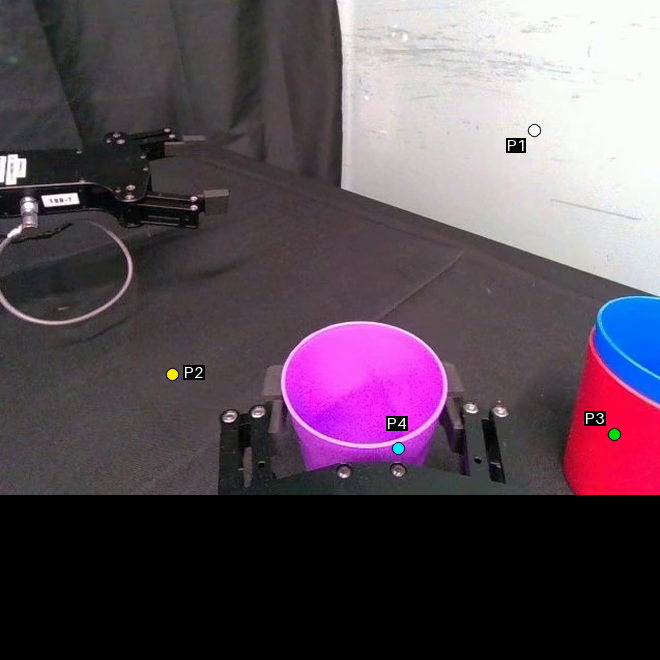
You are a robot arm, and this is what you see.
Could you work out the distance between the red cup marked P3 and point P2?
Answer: around 9.6 in
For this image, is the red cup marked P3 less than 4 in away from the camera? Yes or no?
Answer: no
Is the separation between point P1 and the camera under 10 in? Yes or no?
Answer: no
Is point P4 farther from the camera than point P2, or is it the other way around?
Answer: point P2
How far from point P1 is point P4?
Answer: around 24.4 in
